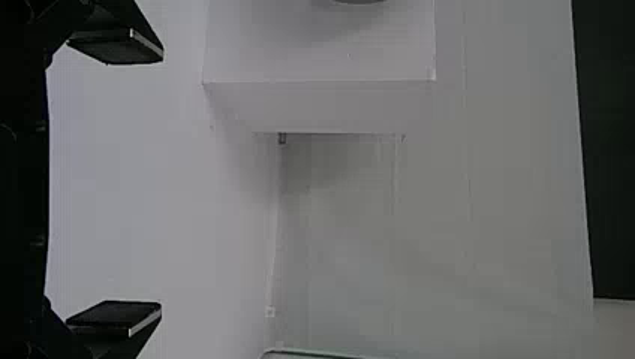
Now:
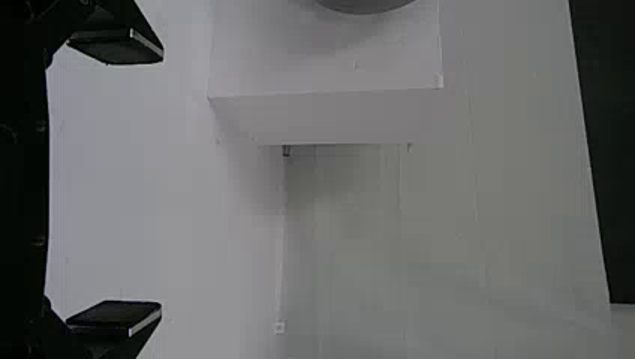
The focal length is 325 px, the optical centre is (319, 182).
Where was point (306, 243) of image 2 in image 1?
[299, 231]
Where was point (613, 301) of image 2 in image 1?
[596, 296]
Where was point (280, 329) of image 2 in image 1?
[271, 314]
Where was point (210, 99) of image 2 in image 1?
[204, 84]
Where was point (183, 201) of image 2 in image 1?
[175, 184]
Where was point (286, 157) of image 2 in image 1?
[283, 145]
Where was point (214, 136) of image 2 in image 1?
[208, 122]
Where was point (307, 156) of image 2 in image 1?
[303, 145]
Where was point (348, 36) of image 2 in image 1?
[343, 26]
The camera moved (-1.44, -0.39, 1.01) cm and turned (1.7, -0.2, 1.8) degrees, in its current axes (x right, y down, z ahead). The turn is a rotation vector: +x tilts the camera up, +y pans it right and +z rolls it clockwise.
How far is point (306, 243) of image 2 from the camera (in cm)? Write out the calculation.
Same point in image 1: (299, 231)
Lens distortion: small
Corrected for the turn = (299, 231) rotated by (-1.7, 0.2, -1.8) degrees = (302, 241)
Parallax in x = 302 - 306 = -4 px, too small to triangulate
Depth ~ 106.5 cm
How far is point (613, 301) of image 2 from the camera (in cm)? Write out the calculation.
Same point in image 1: (596, 296)
Lens distortion: small
Corrected for the turn = (596, 296) rotated by (-1.7, 0.2, -1.8) degrees = (605, 298)
Parallax in x = 605 - 613 = -8 px, too small to triangulate
Depth ~ 99.2 cm
